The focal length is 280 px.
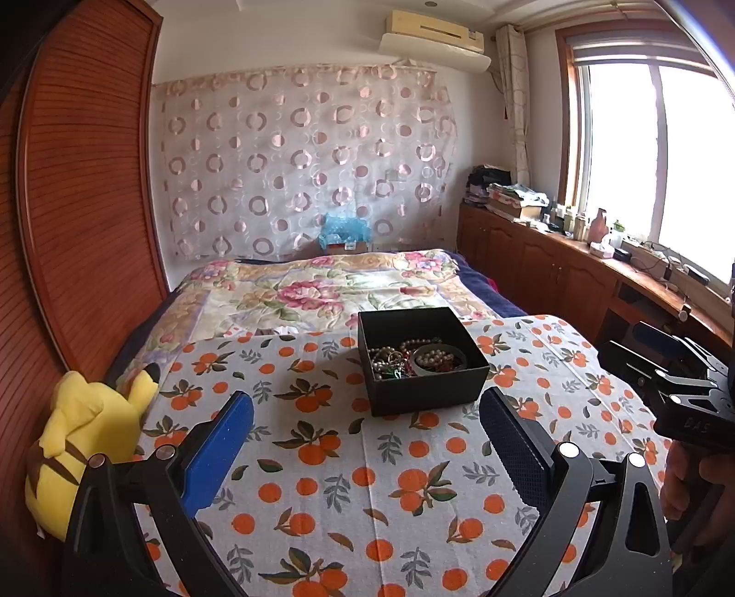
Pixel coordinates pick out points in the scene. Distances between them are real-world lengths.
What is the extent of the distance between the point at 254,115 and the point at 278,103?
186 millimetres

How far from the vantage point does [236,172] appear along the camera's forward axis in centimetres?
170.0

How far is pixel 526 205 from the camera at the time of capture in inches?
59.92

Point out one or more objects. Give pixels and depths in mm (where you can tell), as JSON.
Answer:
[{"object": "black open box", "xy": [429, 397], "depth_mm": 285}, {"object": "floral bedspread", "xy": [322, 290], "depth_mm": 1201}, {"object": "yellow plush toy", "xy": [87, 440]}, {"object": "orange-print cloth", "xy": [348, 481], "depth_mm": 224}, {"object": "wooden wardrobe", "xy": [82, 183]}]

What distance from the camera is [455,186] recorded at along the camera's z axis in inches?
82.72

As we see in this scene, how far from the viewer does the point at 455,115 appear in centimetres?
179.6

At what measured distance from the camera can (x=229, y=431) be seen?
8.8 cm

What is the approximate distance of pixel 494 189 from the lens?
1706 millimetres

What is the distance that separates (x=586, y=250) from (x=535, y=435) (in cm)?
161.8

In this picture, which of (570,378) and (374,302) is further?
(374,302)

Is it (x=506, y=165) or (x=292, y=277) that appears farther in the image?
(x=506, y=165)

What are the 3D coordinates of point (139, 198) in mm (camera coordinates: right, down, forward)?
(-947, -476, 821)

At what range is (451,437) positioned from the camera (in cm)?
26.7

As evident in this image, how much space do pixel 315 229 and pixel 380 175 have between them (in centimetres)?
64.8

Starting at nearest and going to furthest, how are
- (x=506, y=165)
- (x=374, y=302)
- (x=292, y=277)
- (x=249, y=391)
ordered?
(x=249, y=391), (x=374, y=302), (x=292, y=277), (x=506, y=165)

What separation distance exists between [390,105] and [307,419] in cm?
218.1

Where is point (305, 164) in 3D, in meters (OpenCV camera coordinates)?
(-0.444, -1.069, 1.811)

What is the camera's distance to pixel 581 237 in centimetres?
133.1
